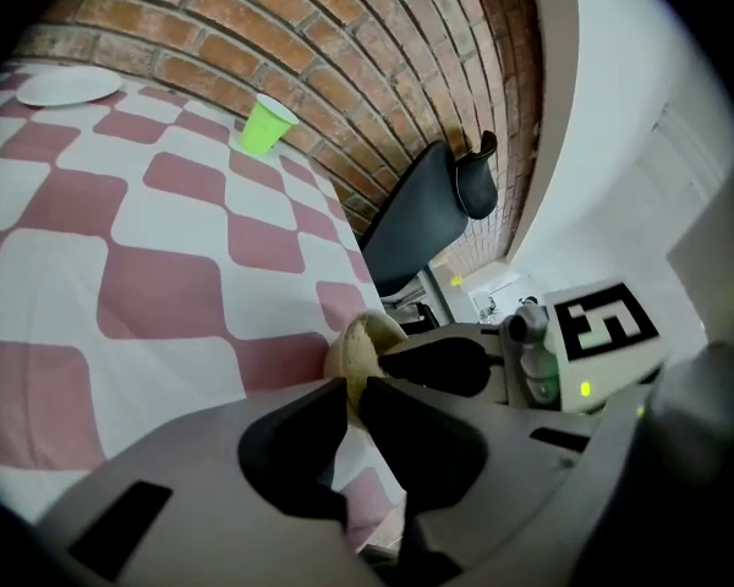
Depth to the spot at pixel <474, 273>, please. I need it in meters.
=> 2.323 m
If I'm looking through this camera, how far away is the spot at pixel <529, 352>, in meters?
=> 0.094 m
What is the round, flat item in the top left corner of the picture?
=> A white plate
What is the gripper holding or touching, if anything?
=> Its dark fingertips appear to be gripping the edge of a pale, cream-colored cup-like object.
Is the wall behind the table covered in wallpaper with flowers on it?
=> No, the wall behind the table has a brick pattern.
